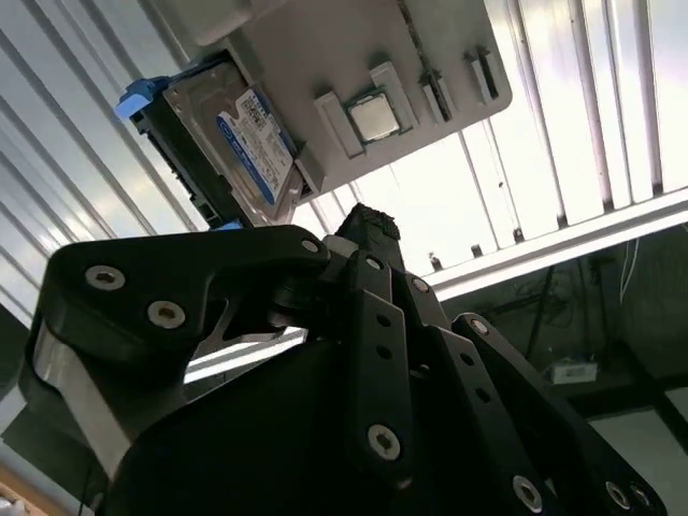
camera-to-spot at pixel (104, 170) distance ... 38 cm
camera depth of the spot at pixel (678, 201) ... 37 cm
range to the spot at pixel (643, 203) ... 37 cm
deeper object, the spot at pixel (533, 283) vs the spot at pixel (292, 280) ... The spot at pixel (533, 283)
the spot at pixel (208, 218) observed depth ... 23 cm
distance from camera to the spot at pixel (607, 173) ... 37 cm
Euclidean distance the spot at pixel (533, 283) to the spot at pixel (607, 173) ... 112 cm
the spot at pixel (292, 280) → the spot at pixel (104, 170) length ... 35 cm
